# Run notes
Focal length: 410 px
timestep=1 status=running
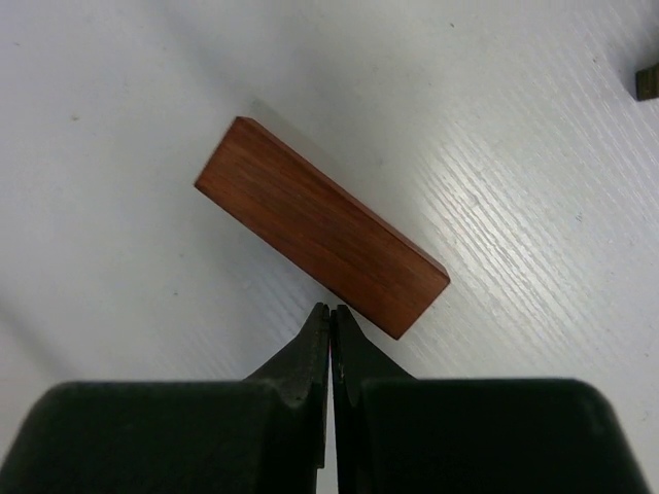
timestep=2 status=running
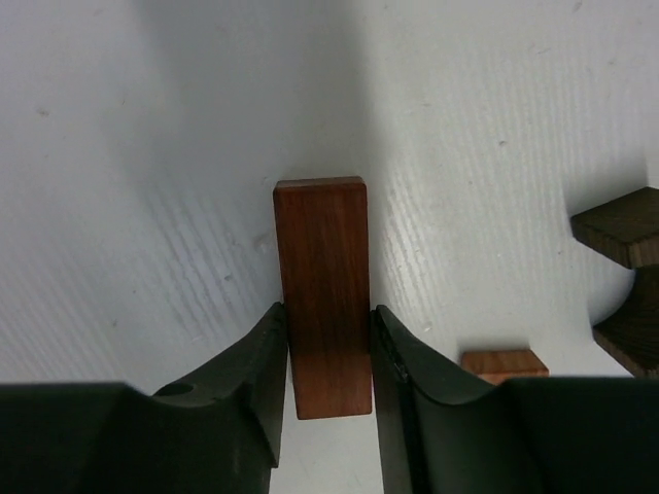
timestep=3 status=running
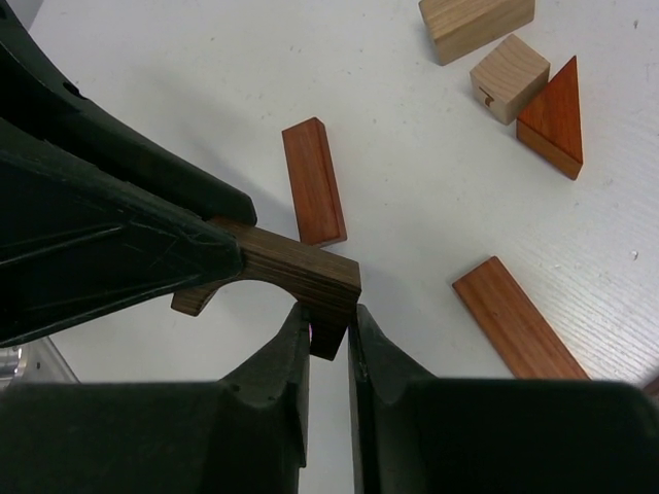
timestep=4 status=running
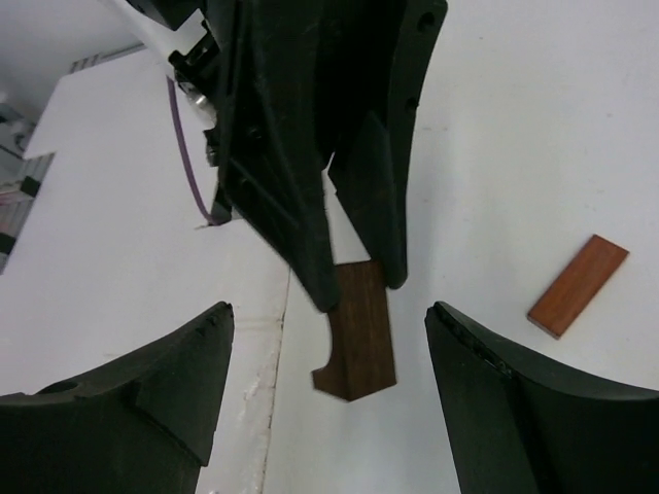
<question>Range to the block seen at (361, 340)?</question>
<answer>17.7 cm</answer>
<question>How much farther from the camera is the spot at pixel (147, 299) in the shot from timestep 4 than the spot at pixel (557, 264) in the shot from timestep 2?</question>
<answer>34.2 cm</answer>
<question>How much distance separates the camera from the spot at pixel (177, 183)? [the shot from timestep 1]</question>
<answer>14.9 cm</answer>
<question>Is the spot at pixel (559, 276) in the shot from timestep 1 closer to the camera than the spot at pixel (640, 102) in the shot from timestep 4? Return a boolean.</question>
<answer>True</answer>
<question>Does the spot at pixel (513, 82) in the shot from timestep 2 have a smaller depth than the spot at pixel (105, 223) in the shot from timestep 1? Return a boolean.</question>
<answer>True</answer>
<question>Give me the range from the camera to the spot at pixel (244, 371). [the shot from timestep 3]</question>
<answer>8.6 cm</answer>
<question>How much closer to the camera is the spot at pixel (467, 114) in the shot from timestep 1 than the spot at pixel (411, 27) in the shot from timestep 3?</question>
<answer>14.2 cm</answer>
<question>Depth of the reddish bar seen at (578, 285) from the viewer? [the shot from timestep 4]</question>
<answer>31.5 cm</answer>
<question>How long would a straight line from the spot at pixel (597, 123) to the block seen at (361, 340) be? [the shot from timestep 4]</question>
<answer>34.9 cm</answer>
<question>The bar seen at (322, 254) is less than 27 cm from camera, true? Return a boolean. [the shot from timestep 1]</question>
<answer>True</answer>
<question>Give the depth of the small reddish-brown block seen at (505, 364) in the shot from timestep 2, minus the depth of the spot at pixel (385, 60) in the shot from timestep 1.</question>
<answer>2.3 cm</answer>
